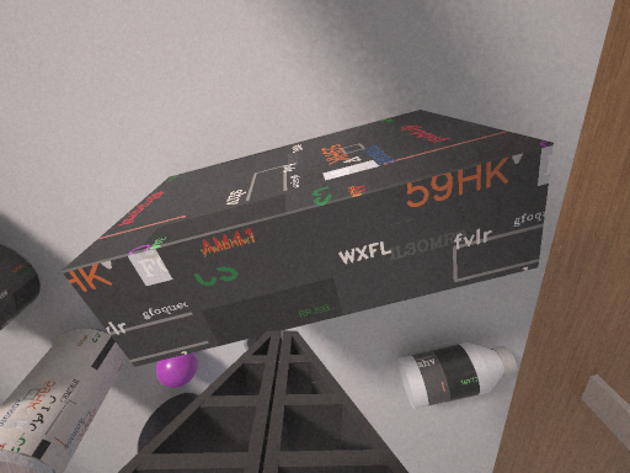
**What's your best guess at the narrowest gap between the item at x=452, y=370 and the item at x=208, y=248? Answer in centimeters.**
19.6

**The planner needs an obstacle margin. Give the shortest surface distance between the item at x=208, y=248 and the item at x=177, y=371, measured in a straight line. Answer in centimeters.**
12.2

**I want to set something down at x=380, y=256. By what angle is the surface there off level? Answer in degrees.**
0

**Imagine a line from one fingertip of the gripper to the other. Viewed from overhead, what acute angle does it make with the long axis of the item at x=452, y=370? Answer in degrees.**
12

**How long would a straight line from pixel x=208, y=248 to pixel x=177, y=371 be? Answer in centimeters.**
23.3

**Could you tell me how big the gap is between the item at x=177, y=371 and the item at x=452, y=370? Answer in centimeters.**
22.2

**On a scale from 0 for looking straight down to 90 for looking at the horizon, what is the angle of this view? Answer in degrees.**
28

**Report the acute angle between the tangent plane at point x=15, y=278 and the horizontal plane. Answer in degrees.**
90

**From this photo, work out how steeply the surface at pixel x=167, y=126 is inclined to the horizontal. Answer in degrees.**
0

